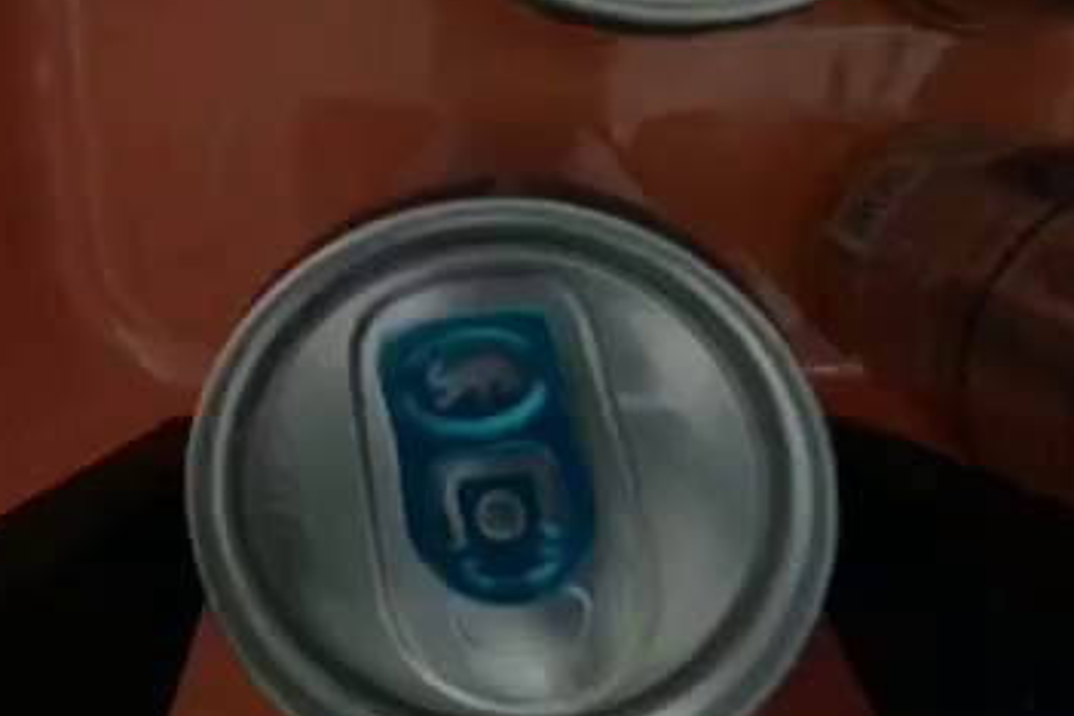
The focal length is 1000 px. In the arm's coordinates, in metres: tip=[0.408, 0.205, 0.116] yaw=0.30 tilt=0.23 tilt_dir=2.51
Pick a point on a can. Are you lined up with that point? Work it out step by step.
Can: pixel (509, 451)
Going straight down, the gripper lands at: (496, 463)
Gap right in the image ≈ 0.002 m
Gap up in the image ≈ 0.011 m
Image right, in the arm's axes = (cos(yaw), sin(yaw)) = (cos(0.30), sin(0.30)) = (0.955, 0.296)
Image up, in the arm's axes = (-sin(yaw), cos(yaw)) = (-0.296, 0.955)
Move = gap right · image right + gap up · image up = 0.002 · (0.955, 0.296) + 0.011 · (-0.296, 0.955) = (-0.001, 0.011) m
Target = tip + move = (0.408, 0.205) + (-0.001, 0.011) = (0.407, 0.216) m
Distance to move = √((-0.001)² + 0.011²) = 0.011 m
Lined up (within 0.02 m)? 0.011 < 0.02, so yes
